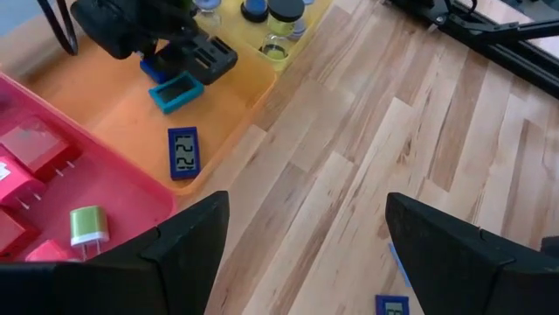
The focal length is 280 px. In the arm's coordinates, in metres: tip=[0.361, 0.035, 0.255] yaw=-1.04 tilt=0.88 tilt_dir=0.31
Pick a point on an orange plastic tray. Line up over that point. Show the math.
Orange plastic tray: pixel (131, 122)
Where the gripper would land: (238, 277)
Error right in the picture: about -0.147 m
Error up in the picture: about 0.174 m
Picture right, in the arm's axes = (cos(yaw), sin(yaw)) = (cos(-1.04), sin(-1.04)) = (0.506, -0.862)
Picture up, in the arm's axes = (-sin(yaw), cos(yaw)) = (0.862, 0.506)
Move = error right * picture right + error up * picture up = -0.147 * (0.506, -0.862) + 0.174 * (0.862, 0.506) = (0.076, 0.215) m
Target = tip + move = (0.361, 0.035) + (0.076, 0.215) = (0.437, 0.250) m
Distance to move = sqrt(0.076^2 + 0.215^2) = 0.228 m
Lined up before moving (within 0.02 m)? 0.228 >= 0.02, so no
